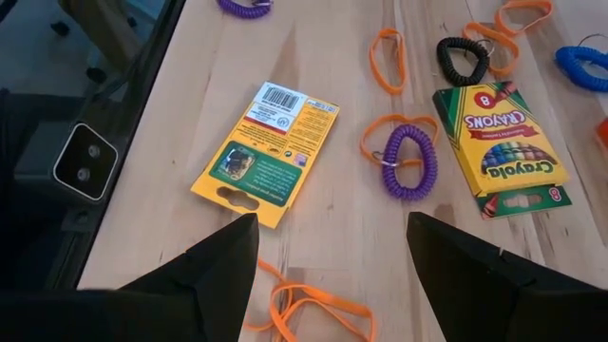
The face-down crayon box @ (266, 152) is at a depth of 237 mm.
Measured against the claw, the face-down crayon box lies left.
